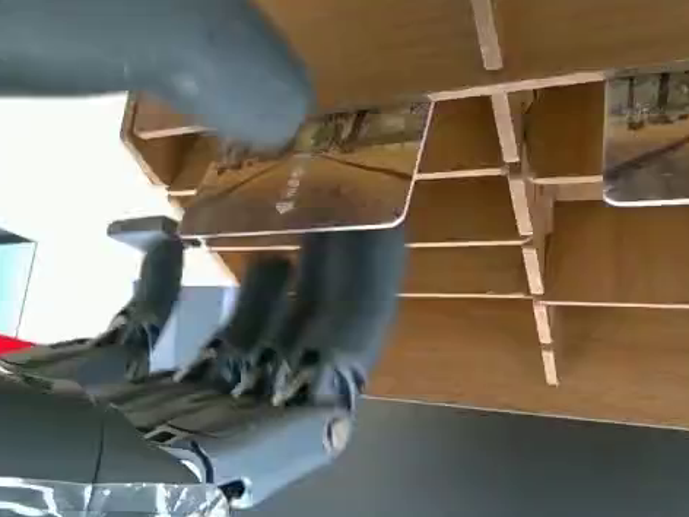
Input: Pick the farther one: the spot at (568, 22) or the spot at (556, 494).
Output: spot at (556, 494)
Input: Camera distance of the spot at (501, 3), in cm? Leave out the unit.
Output: 12.1
Input: farther from camera: the spot at (518, 390) or the spot at (683, 16)?
Output: spot at (518, 390)
Input: I want to know how far the spot at (501, 3) is from the spot at (518, 5). (in cm) Leave out the unit.
Output: 0.6
Input: Tell me how far into the scene the spot at (518, 5) sits, measured from the camera. (in cm) Leave out the unit.
Output: 12.5
